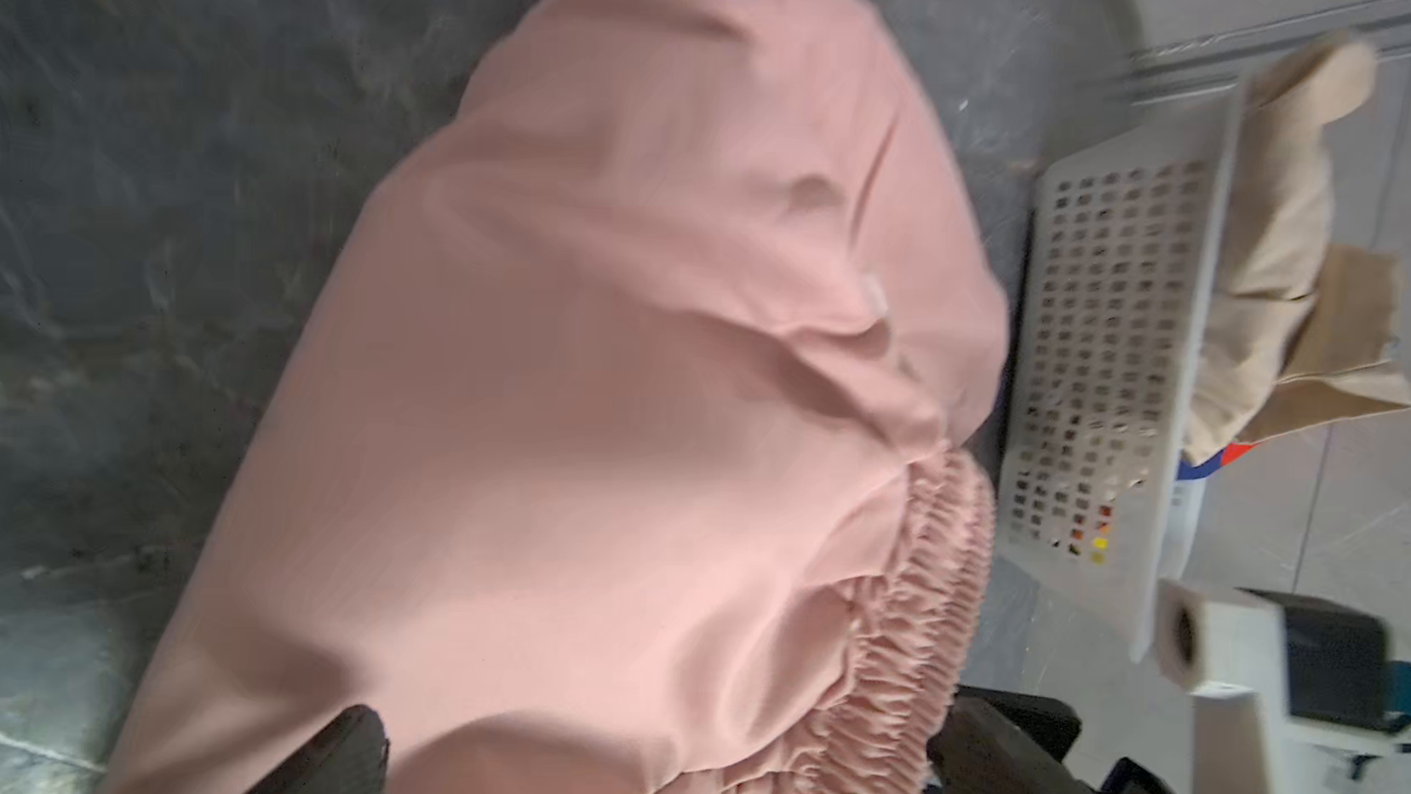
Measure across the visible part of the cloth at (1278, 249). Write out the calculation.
True size ≈ 18.8 cm
Opposite edges: (1259, 74), (1299, 428)
Apparent size = √((1299 - 1259)² + (428 - 74)²) = 356 px
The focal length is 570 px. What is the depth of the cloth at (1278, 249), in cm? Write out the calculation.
Depth = focal length × true size / apparent size = 570 × 18.8 / 356 = 30.1 cm
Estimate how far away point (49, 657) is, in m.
0.11
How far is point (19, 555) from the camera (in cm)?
10.1
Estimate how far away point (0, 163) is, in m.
0.09
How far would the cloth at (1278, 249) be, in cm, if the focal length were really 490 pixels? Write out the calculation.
Depth = focal length × true size / apparent size = 490 × 18.8 / 356 = 25.9 cm
